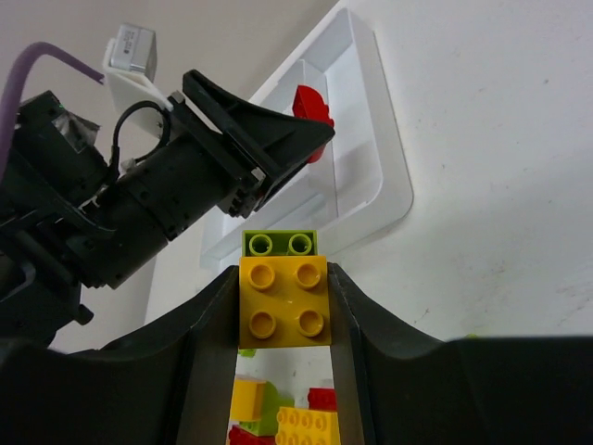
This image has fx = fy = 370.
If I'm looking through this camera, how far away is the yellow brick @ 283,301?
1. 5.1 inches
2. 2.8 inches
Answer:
1
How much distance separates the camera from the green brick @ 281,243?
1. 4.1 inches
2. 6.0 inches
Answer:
2
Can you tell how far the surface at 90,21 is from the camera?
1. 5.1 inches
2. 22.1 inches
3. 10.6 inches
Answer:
2
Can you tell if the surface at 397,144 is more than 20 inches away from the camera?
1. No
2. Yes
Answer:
1
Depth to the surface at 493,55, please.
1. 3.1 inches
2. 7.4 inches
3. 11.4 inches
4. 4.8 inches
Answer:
3
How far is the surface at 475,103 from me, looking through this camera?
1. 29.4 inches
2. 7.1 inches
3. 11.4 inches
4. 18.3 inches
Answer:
3
